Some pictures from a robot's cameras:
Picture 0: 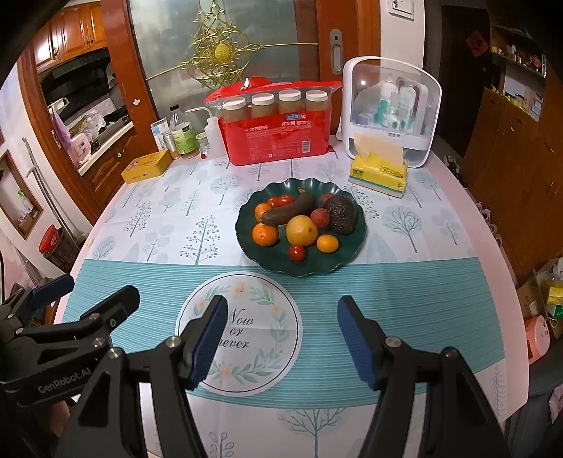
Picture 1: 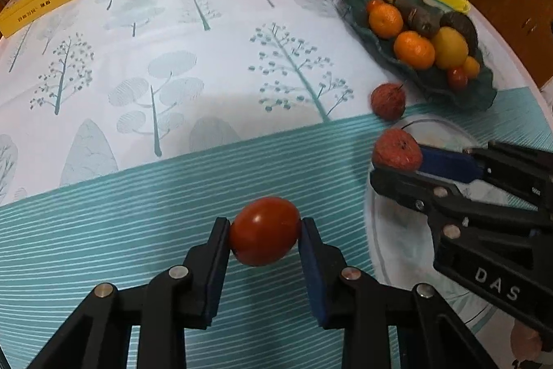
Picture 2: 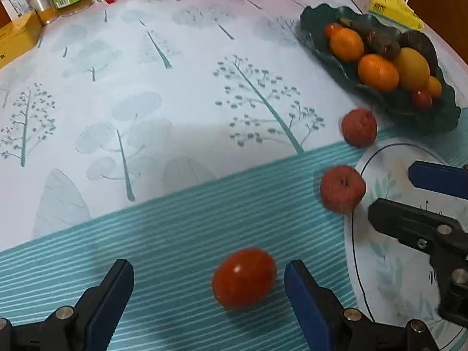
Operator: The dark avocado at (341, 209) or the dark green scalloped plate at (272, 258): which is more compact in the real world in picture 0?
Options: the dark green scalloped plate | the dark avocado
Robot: the dark avocado
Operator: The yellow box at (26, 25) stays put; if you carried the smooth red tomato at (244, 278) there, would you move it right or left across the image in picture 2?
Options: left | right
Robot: left
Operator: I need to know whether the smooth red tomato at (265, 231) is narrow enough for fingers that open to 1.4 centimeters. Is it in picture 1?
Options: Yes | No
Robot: No
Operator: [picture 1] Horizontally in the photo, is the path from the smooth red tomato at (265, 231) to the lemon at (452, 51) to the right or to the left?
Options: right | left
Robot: right
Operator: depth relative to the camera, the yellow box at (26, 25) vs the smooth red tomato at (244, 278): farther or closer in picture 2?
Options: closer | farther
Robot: farther
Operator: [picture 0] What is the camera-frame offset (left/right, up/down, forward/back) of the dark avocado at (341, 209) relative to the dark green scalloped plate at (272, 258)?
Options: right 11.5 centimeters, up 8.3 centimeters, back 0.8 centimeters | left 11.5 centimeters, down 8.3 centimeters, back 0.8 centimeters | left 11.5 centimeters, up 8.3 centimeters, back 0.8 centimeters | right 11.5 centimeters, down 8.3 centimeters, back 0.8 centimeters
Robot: right 11.5 centimeters, up 8.3 centimeters, back 0.8 centimeters
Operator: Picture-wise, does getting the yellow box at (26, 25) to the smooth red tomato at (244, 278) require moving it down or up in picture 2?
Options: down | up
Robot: down
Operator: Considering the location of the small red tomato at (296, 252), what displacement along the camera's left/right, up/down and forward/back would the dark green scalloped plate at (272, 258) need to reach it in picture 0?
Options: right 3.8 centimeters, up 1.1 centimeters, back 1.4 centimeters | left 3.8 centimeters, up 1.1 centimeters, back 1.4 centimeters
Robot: right 3.8 centimeters, up 1.1 centimeters, back 1.4 centimeters
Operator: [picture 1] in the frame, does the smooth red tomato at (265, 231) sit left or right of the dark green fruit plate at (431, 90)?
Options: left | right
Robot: left
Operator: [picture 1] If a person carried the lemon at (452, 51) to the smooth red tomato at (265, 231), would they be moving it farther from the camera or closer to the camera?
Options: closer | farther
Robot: closer
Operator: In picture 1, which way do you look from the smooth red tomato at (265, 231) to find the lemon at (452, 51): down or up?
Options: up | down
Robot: up
